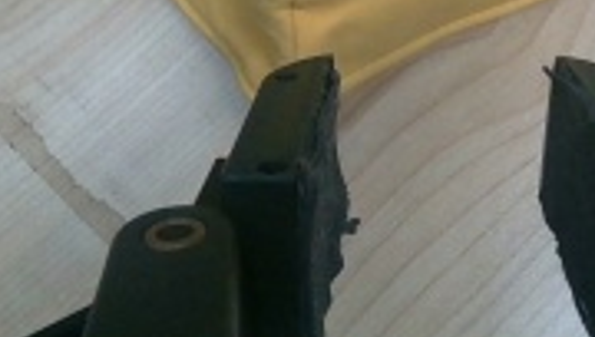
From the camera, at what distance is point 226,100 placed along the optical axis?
0.712ft

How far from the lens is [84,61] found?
0.23 meters

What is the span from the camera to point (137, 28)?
22.3 centimetres

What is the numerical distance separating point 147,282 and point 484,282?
0.494ft

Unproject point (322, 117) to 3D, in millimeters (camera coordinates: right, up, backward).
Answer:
(4, 7, -96)

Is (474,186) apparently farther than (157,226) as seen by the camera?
Yes

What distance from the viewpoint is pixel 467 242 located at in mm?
203

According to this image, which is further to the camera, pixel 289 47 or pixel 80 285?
pixel 80 285

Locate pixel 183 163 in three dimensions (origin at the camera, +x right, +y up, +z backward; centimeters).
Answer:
(-3.3, 0.2, -21.9)

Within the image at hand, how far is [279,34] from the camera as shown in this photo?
17.5 cm

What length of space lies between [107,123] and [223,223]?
0.16 meters

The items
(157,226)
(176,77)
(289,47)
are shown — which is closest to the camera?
(157,226)

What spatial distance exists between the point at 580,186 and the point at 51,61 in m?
0.18

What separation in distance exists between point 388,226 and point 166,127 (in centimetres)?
7.2

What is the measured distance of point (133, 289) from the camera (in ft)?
0.23

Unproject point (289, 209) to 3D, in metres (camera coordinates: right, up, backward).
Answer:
(-0.001, -0.004, -0.079)

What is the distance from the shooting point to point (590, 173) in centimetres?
8.7

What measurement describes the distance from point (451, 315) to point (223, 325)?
0.497ft

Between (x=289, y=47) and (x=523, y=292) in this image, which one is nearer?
(x=289, y=47)

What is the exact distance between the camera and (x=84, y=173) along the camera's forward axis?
8.82 inches

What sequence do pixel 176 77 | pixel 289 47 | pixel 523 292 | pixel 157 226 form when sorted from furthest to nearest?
pixel 176 77
pixel 523 292
pixel 289 47
pixel 157 226

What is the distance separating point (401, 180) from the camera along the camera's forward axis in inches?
8.15

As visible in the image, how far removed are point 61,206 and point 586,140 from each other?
0.570ft
